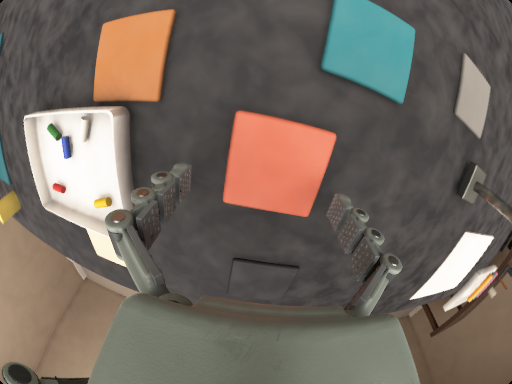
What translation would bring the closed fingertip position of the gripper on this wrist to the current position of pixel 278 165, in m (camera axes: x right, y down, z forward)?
(0.014, -0.022, 0.016)

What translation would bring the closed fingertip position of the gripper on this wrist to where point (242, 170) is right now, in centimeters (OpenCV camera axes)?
(-1.8, -1.8, 2.0)

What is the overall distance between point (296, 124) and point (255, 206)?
8.6 centimetres

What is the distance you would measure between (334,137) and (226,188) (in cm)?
10.8

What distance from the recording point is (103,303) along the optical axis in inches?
62.89

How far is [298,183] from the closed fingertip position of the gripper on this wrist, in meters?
0.042

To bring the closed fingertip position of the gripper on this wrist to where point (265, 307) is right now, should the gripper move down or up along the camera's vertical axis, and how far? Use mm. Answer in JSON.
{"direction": "down", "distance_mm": 32}

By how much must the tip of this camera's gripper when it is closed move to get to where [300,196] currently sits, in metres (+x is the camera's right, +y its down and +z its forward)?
(0.037, 0.005, 0.030)

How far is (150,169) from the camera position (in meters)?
0.179

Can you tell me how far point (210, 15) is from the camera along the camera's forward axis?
4.30 inches

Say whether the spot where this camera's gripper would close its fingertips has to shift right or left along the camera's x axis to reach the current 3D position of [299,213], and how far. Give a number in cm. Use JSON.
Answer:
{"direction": "right", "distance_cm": 3.8}

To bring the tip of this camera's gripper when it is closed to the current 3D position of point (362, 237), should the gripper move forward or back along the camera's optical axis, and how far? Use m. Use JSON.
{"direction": "back", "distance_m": 0.042}

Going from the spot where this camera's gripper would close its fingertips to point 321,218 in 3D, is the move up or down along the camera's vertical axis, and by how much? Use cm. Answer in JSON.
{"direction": "down", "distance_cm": 3.0}

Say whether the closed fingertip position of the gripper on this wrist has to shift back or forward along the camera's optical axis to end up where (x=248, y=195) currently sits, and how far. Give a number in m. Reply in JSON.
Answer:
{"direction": "forward", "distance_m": 0.031}

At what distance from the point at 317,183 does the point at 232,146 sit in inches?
3.32

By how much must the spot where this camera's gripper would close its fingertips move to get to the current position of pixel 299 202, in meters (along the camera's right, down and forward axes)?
(0.037, 0.011, 0.033)

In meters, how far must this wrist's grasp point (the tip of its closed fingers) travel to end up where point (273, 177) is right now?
0.027

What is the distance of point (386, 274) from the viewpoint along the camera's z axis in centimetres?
7.4

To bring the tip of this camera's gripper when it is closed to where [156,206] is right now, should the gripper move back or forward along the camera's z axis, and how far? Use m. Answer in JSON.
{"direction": "back", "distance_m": 0.057}

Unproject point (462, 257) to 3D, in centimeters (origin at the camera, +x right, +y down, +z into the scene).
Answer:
(51.1, 16.2, 25.3)
